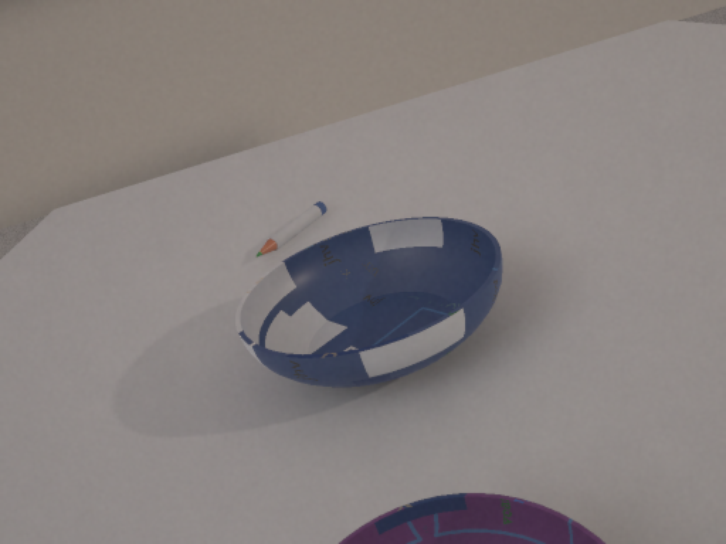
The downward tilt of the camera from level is 25 deg.
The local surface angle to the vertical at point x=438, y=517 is 11 deg.
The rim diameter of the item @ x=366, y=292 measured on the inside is 138 mm.
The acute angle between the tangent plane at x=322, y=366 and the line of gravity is 7 deg.
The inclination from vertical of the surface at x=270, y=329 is 39 deg.
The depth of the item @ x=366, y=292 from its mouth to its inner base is 36 mm.
